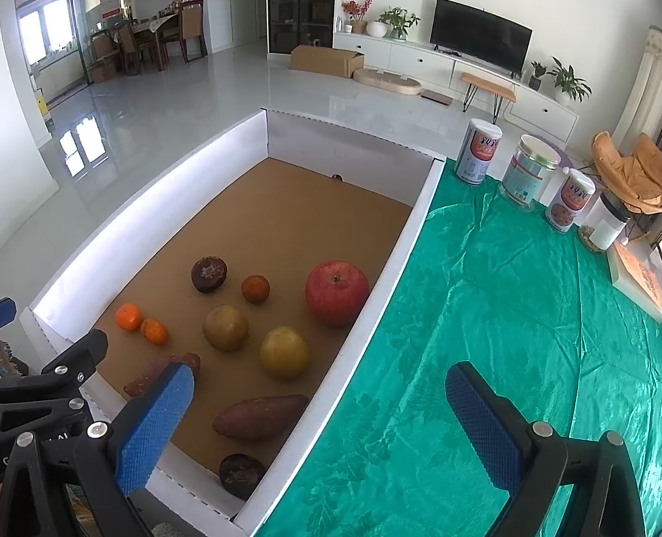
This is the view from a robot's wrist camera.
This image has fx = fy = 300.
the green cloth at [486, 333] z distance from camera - 0.338m
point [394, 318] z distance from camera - 0.344m
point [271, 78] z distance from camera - 2.336m
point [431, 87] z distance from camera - 2.300m
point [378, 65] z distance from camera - 2.371m
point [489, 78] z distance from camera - 1.963m
